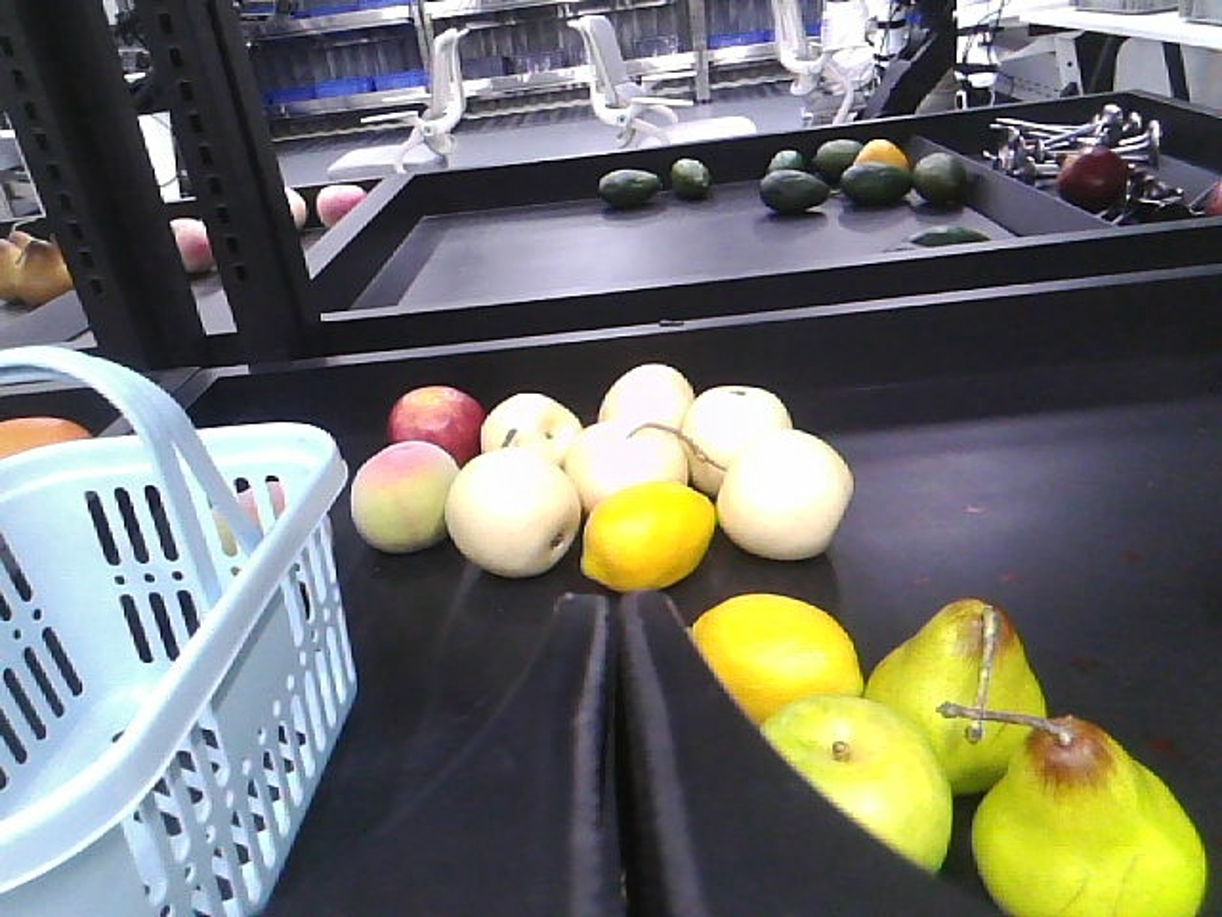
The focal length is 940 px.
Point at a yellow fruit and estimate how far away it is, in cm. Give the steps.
Position in the image: (646, 535)
Edge pixels: (583, 536), (711, 536)
Span in the image = 711 − 583 = 128 px
Real span ≈ 7.9 cm
Depth = focal length × real span ÷ span in the image = 940 × 7.9 ÷ 128 = 58.0 cm
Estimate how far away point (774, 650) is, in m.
0.440
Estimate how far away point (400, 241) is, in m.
1.419
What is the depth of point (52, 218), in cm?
80.9
